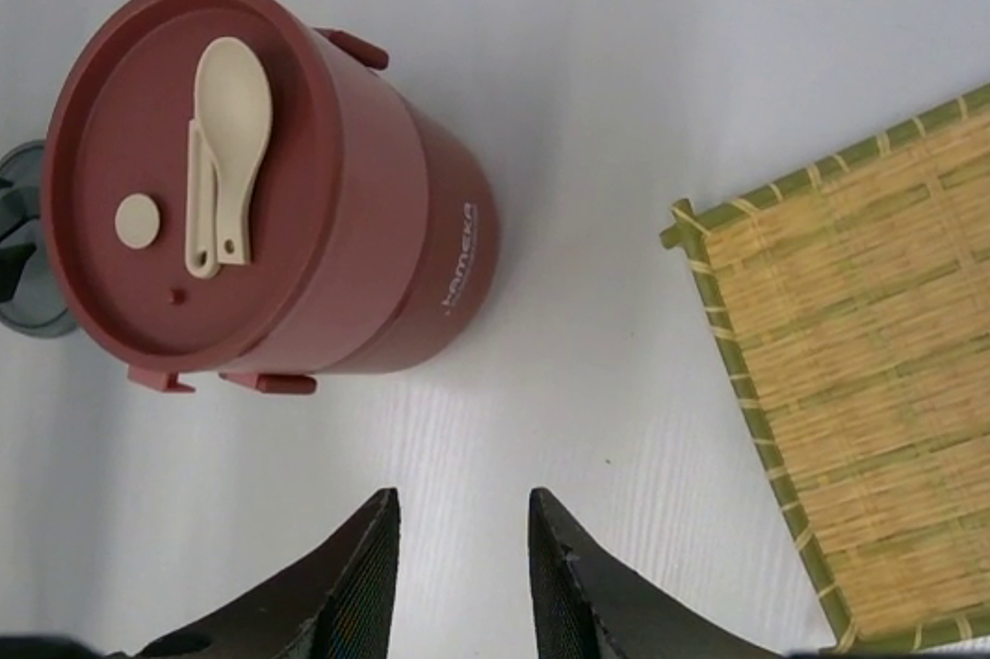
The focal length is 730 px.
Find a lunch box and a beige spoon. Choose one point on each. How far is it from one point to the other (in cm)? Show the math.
Lunch box: pixel (368, 264), depth ≈ 27.3 cm
Beige spoon: pixel (233, 125), depth ≈ 25.4 cm
Offset across the image ≈ 6.4 cm
Depth offset = 27.3 − 25.4 = 1.9 cm
Distance = √(offset across the image² + depth offset²) = √(6.4² + 1.9²) = 6.7 cm
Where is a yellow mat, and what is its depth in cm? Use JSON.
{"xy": [896, 414], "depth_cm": 31.3}
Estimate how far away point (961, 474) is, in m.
0.303
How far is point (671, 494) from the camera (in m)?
0.357
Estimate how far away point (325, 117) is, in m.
0.241
